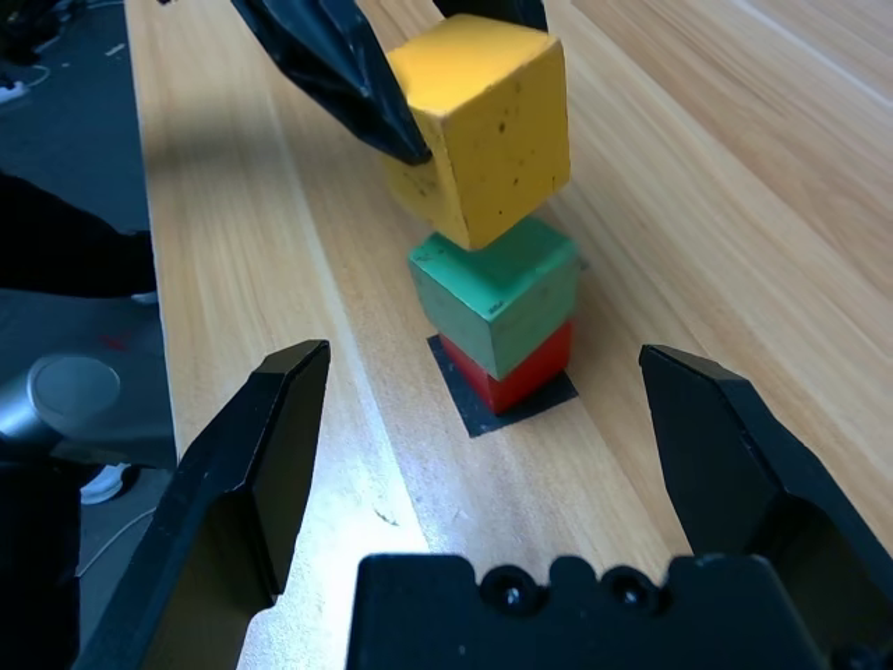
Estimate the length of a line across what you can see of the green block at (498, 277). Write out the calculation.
Real size: about 5.7 cm
Edges: (440, 334), (552, 227)
Apparent size = sqrt((552 - 440)^2 + (334 - 227)^2) = 155 px
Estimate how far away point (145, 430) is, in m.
0.411
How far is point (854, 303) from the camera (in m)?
0.226
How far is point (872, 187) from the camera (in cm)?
25.5
